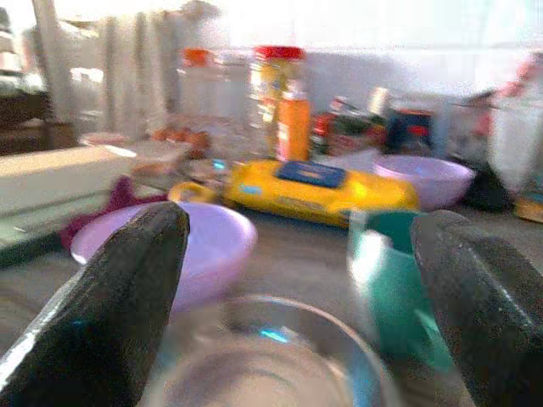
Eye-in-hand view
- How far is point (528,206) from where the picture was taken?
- Point (528,206) sits about 448 mm away.
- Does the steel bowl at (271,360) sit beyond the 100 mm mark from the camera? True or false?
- True
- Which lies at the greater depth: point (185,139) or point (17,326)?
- It's point (185,139).
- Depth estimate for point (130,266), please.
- The depth is 65 mm.
